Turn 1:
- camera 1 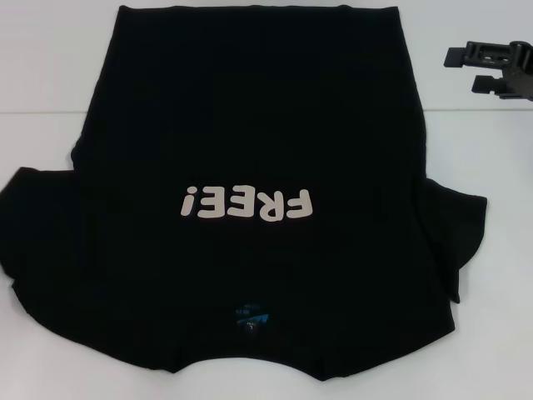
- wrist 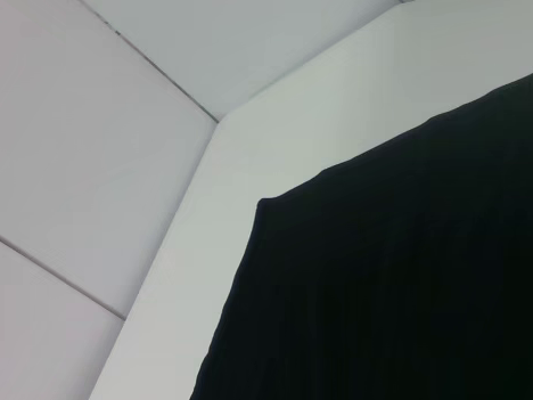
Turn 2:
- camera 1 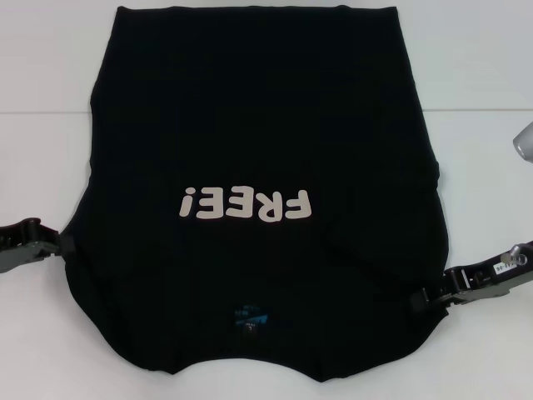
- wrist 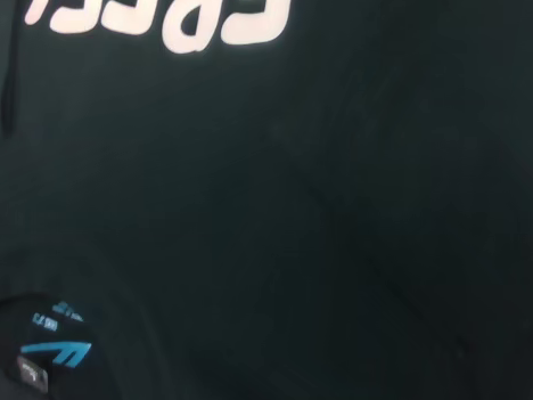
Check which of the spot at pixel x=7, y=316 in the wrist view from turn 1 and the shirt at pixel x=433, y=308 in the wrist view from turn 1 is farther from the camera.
spot at pixel x=7, y=316 in the wrist view from turn 1

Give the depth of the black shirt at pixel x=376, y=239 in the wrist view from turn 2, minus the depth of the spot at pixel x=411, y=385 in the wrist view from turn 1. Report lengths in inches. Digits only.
-10.0

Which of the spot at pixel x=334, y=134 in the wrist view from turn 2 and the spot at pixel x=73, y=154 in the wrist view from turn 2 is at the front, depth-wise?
spot at pixel x=334, y=134 in the wrist view from turn 2

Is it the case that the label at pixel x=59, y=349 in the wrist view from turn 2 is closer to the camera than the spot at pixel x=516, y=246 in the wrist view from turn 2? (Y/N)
N

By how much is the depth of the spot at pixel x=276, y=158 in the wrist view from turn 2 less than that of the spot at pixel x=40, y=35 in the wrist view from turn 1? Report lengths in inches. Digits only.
28.3

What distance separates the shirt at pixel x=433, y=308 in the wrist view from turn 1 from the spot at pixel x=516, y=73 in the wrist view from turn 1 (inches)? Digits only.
10.0

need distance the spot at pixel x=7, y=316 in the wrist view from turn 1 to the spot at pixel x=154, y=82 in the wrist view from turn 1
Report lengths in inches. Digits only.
16.6

